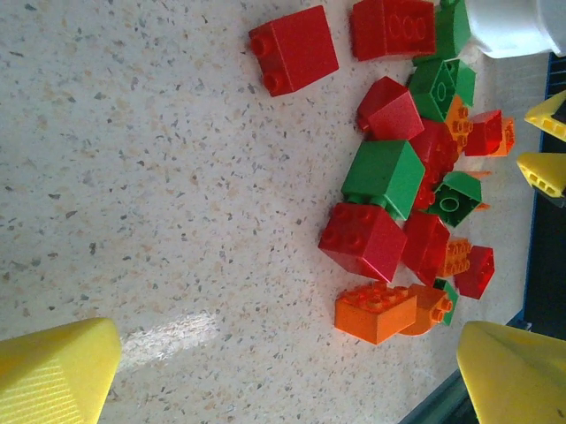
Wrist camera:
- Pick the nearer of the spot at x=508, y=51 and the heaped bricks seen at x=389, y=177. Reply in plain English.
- It's the heaped bricks seen at x=389, y=177.
